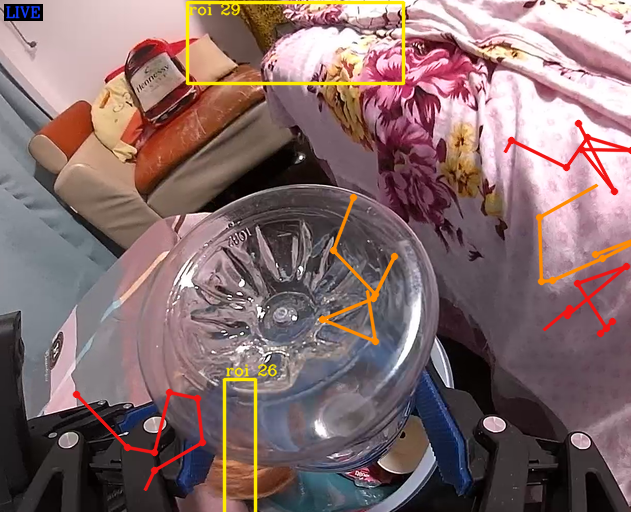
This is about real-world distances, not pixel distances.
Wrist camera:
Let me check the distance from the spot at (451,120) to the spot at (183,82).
132.9 centimetres
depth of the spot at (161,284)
9.8 centimetres
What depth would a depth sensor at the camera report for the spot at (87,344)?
40.1 centimetres
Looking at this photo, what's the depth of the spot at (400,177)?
29.5 centimetres
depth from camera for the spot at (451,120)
20.6 centimetres
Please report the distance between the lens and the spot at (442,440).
7.4 centimetres
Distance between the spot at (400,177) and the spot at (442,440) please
26.0 centimetres
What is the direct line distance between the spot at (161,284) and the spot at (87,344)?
45.6 centimetres
